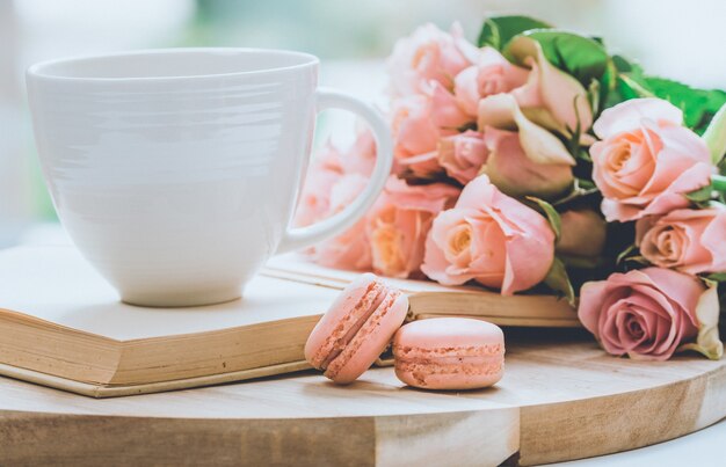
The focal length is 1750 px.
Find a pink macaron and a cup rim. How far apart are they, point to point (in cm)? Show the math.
Pink macaron: pixel (449, 354), depth ~ 59.5 cm
Cup rim: pixel (172, 50), depth ~ 69.0 cm
Difference in the image plane ~ 15.4 cm
Depth difference = 69.0 - 59.5 = 9.5 cm
Straight-line distance = sqrt(difference in the image plane**2 + depth difference**2) = sqrt(15.4**2 + 9.5**2) = 18.1 cm
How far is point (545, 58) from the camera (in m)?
0.689
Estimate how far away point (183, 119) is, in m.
0.606
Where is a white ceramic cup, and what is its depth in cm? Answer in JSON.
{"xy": [187, 163], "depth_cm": 61.2}
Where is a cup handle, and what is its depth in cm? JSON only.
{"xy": [370, 189], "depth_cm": 69.3}
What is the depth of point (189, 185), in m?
0.616
